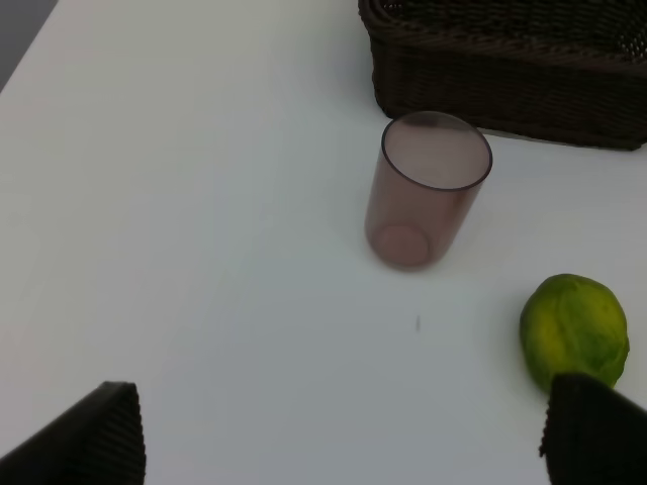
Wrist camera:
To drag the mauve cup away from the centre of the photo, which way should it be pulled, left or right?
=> Right.
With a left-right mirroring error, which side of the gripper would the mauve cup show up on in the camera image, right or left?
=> Left.
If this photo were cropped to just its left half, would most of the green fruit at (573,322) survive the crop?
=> No.
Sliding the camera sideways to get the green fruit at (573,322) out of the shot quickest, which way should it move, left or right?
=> Left.
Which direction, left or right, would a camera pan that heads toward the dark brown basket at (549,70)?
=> Right.
